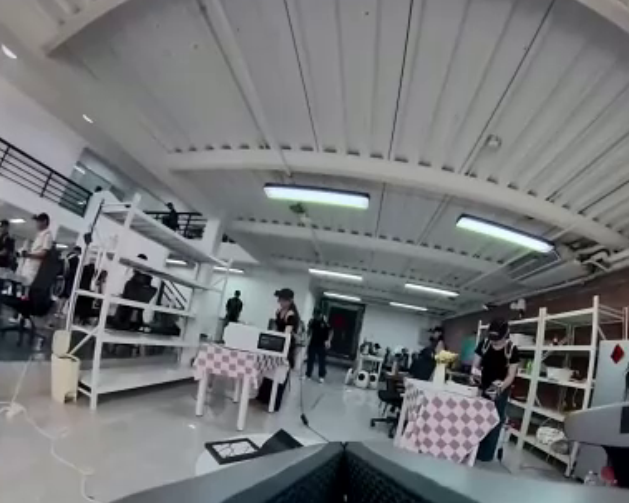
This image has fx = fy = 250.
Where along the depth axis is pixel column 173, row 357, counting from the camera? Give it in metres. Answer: around 3.42 meters
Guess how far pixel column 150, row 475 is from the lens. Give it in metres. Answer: around 0.97 meters
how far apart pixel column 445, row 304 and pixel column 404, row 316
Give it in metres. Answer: around 0.95 meters
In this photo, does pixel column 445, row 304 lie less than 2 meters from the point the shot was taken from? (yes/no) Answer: no
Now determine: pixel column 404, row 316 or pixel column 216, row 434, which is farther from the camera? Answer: pixel column 404, row 316
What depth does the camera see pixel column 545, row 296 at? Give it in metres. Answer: around 3.33 meters
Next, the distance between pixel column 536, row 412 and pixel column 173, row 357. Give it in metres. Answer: around 5.50 meters
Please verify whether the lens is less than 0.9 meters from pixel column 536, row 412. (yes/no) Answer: no
